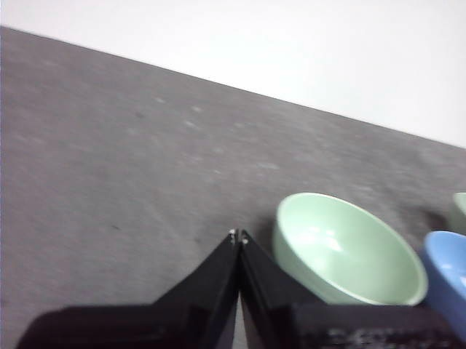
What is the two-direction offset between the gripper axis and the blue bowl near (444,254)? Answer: right by 235 mm and down by 147 mm
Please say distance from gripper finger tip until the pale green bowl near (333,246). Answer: 244 mm
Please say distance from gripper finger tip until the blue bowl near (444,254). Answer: 347 mm
